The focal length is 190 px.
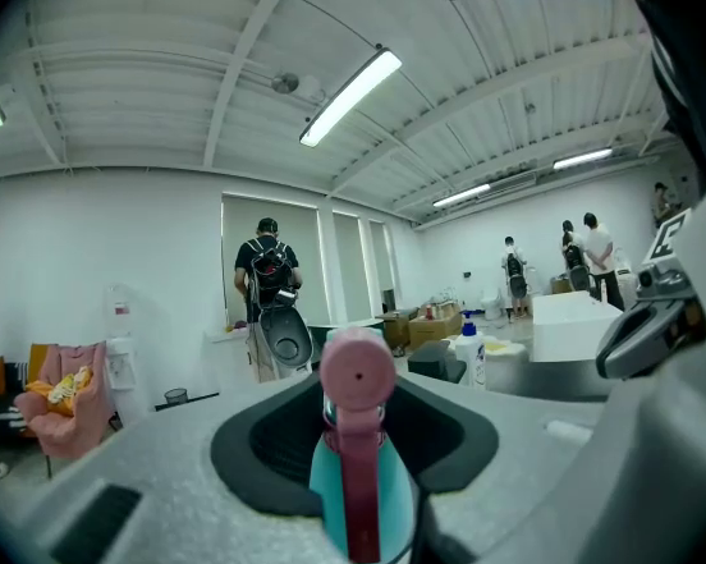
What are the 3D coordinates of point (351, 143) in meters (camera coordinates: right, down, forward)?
(-0.024, -1.774, 2.160)

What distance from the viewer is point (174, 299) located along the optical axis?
1596 millimetres

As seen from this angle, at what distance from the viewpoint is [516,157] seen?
2.220 m

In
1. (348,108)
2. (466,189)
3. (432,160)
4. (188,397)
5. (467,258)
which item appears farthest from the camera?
(467,258)

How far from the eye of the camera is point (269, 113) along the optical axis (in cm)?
146.5

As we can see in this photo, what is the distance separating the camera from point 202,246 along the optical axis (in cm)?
187.5

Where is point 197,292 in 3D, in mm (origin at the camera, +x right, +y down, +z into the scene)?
(-1704, 115, 1782)

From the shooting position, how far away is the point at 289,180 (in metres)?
2.505

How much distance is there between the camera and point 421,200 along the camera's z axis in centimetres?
362.3

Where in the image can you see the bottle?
(360, 468)

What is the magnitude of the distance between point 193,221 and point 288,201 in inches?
54.13

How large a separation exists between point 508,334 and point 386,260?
2766 millimetres

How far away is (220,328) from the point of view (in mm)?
1903

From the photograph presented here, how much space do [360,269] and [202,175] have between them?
2.883 m

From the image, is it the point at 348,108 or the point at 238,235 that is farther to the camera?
the point at 238,235

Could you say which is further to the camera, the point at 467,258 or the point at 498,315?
the point at 467,258

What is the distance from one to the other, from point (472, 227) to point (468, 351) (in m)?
4.873

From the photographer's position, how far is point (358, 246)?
368.6 centimetres
